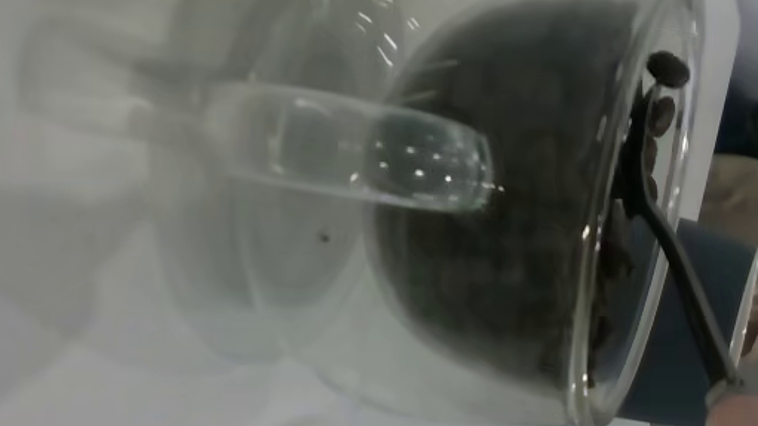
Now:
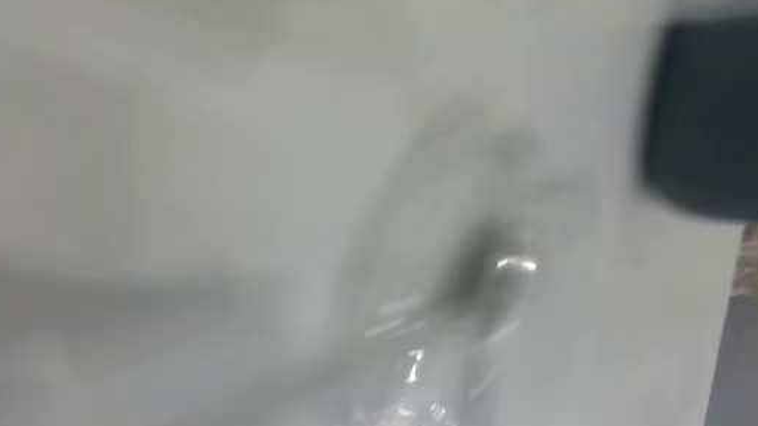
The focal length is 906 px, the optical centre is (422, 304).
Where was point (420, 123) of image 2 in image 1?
out of view
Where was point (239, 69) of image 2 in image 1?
out of view
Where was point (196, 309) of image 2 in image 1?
out of view
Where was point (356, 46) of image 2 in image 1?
out of view
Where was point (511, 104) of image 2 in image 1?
[325, 415]
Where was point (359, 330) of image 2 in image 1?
out of view
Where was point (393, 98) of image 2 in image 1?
out of view
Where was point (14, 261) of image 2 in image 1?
out of view
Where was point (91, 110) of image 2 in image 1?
out of view
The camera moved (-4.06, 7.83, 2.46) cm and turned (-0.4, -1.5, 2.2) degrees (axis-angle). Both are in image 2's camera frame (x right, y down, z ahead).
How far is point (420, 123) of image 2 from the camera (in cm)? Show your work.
Match in image 1: out of view, so can't triangulate
Estimated depth ≈ 18.0 cm
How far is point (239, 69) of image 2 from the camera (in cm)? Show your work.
Match in image 1: out of view, so can't triangulate
Estimated depth ≈ 12.5 cm
